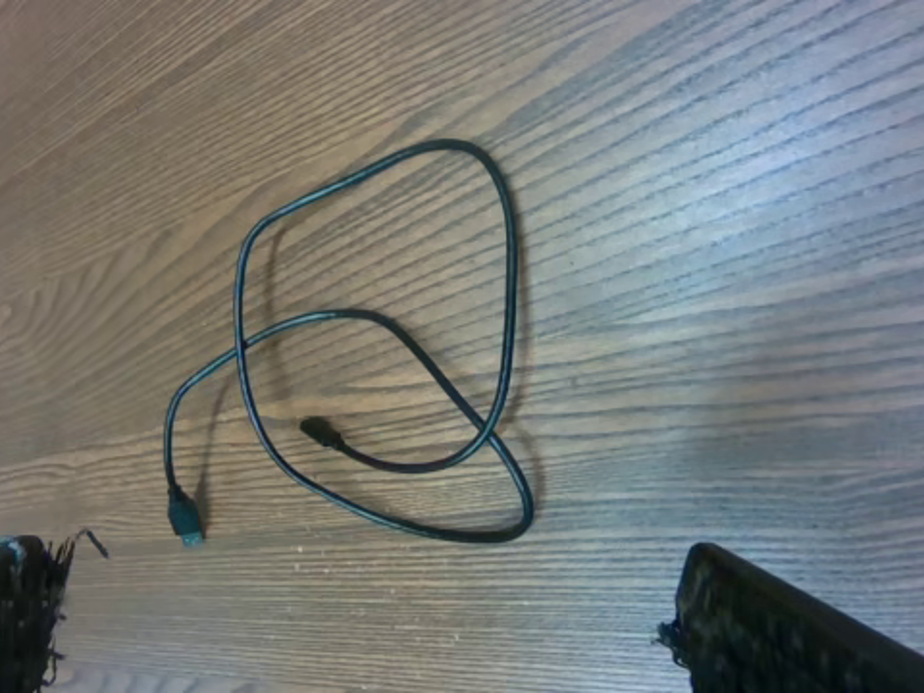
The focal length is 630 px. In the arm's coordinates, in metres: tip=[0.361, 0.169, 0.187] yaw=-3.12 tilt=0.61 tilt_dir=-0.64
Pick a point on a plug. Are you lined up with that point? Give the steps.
Plug: pixel (183, 511)
Where the gripper would land if lowered straight down: (601, 397)
Offset right in the image: about -0.237 m
Offset up in the image: about -0.087 m
Image right, in the arm's axes = (cos(yaw), sin(yaw)) = (cos(-3.12), sin(-3.12)) = (-1.000, -0.022)
Image up, in the arm's axes = (-sin(yaw), cos(yaw)) = (0.022, -1.000)
Move = offset right * image right + offset up * image up = -0.237 * (-1.000, -0.022) + (-0.087) * (0.022, -1.000) = (0.235, 0.092) m
Target = tip + move = (0.361, 0.169) + (0.235, 0.092) = (0.596, 0.261) m
Length of the move = sqrt(0.235^2 + 0.092^2) = 0.252 m
Lined up (within 0.02 m)? 0.252 >= 0.02, so no
